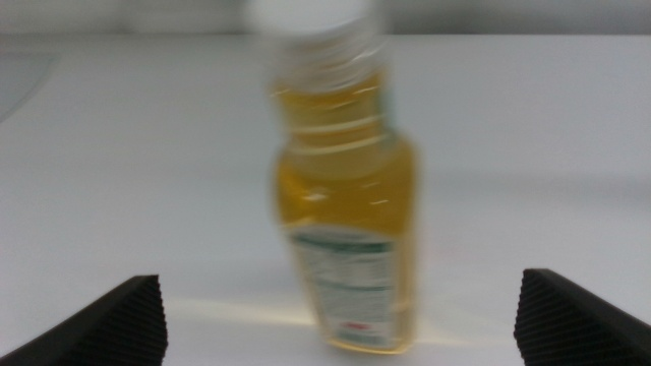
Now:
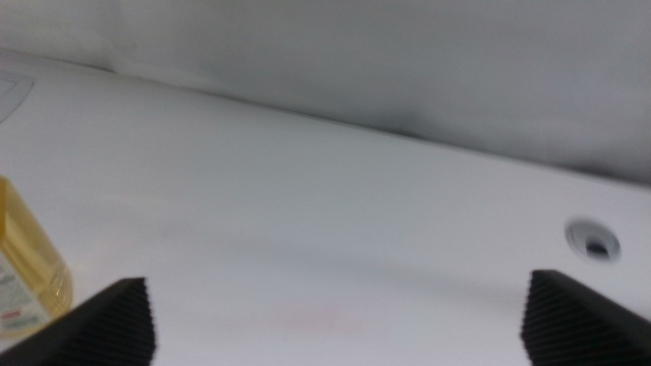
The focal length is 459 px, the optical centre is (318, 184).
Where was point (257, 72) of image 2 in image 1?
out of view
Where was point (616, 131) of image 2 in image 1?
out of view
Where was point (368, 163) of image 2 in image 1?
[443, 74]
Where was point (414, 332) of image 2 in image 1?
[541, 247]
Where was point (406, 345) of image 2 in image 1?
[533, 262]
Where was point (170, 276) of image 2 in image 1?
[228, 220]
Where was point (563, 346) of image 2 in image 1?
on the gripper
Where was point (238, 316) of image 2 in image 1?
hidden
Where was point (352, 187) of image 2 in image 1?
[427, 101]
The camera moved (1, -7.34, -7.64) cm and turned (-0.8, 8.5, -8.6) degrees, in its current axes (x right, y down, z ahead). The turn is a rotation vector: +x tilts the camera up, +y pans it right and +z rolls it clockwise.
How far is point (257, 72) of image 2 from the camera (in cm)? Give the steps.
Same point in image 1: out of view, so can't triangulate
Depth by eye ≈ 54.6 cm
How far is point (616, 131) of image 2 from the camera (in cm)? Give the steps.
Same point in image 1: out of view, so can't triangulate
Depth by eye ≈ 52.5 cm
